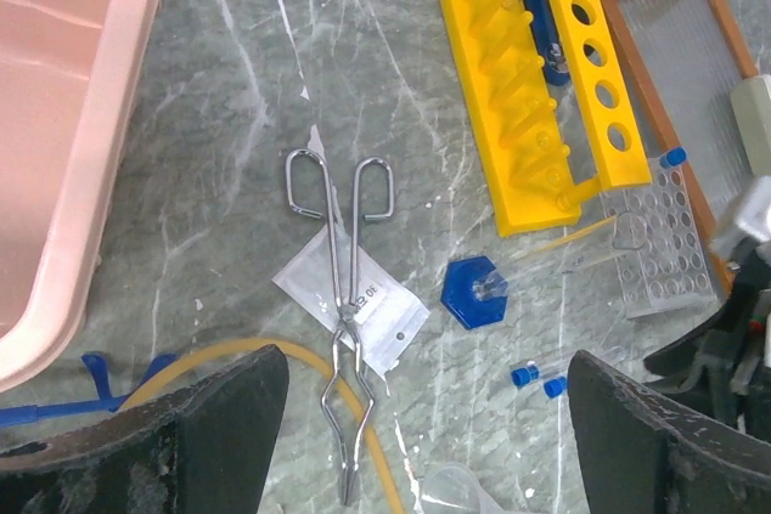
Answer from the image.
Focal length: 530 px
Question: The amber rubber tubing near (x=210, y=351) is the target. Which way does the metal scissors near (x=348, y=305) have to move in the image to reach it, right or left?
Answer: left

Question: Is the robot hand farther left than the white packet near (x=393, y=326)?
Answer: no

